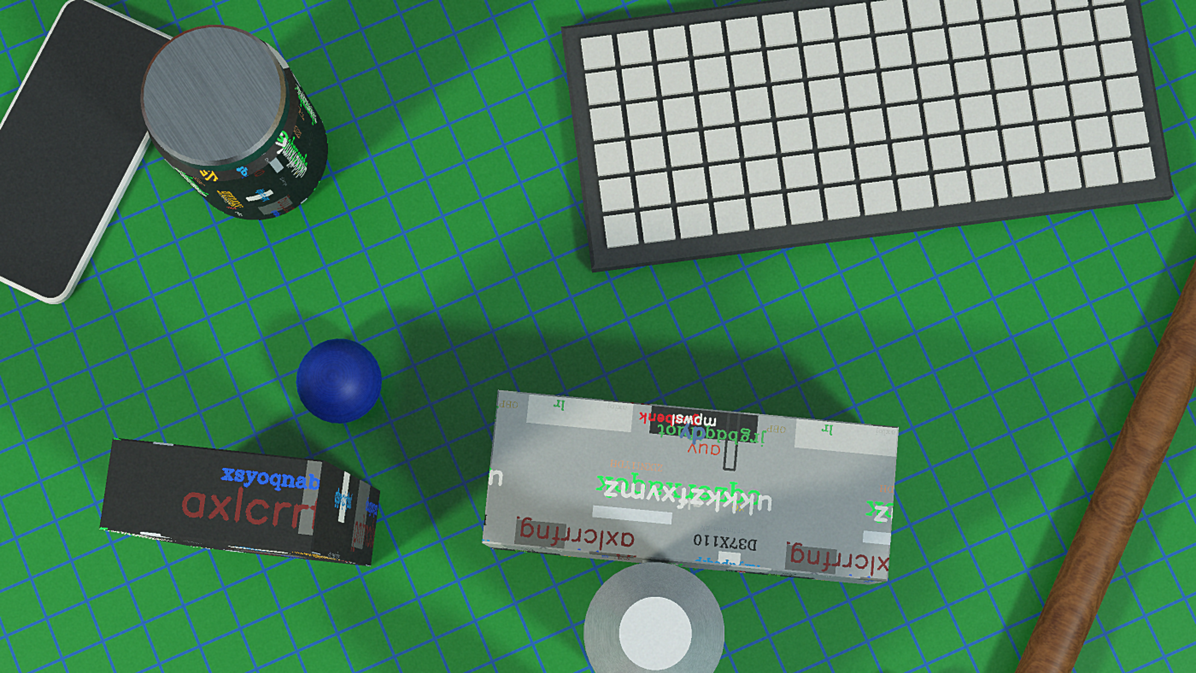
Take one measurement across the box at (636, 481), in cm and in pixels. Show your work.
Physical span ≈ 19.0 cm
Opposite edges: (490, 468), (892, 506)
Span in the image = sqrt((892 - 490)^2 + (506 - 468)^2) = 404 px
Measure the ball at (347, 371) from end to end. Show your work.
Physical span ≈ 4.1 cm
Opposite edges: (309, 410), (368, 351)
Span in the image = sqrt((368 - 309)^2 + (410 - 351)^2) = 83 px
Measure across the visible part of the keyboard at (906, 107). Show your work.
Physical span ≈ 29.9 cm
Opposite edges: (577, 149), (1152, 76)
Span in the image = sqrt((1152 - 577)^2 + (149 - 76)^2) = 580 px
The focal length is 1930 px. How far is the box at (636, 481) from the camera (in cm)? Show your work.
Distance from the camera = focal length * physical span / span in the image = 1930 * 19.0 / 404 = 90.8 cm
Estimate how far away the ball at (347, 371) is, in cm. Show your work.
Distance from the camera = focal length * physical span / span in the image = 1930 * 4.1 / 83 = 95.3 cm
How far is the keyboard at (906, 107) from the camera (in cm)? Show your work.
Distance from the camera = focal length * physical span / span in the image = 1930 * 29.9 / 580 = 99.5 cm
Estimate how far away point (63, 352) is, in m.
0.999
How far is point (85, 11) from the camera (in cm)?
101.8
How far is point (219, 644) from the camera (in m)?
0.975
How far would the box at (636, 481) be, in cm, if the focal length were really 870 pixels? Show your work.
Distance from the camera = focal length * physical span / span in the image = 870 * 19.0 / 404 = 40.9 cm
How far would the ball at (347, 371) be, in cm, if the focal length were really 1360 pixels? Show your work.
Distance from the camera = focal length * physical span / span in the image = 1360 * 4.1 / 83 = 67.2 cm
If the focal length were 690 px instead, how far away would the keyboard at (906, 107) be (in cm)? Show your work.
Distance from the camera = focal length * physical span / span in the image = 690 * 29.9 / 580 = 35.6 cm
